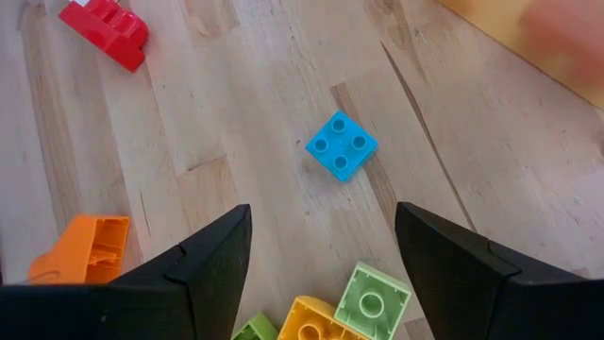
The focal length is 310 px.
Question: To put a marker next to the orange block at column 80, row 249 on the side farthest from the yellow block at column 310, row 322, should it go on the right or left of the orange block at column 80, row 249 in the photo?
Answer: Left

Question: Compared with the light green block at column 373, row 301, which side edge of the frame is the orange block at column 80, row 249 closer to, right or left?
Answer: Left

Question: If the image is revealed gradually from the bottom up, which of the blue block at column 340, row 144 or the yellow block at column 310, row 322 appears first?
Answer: The yellow block

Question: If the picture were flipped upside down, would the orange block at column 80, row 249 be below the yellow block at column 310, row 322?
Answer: Yes

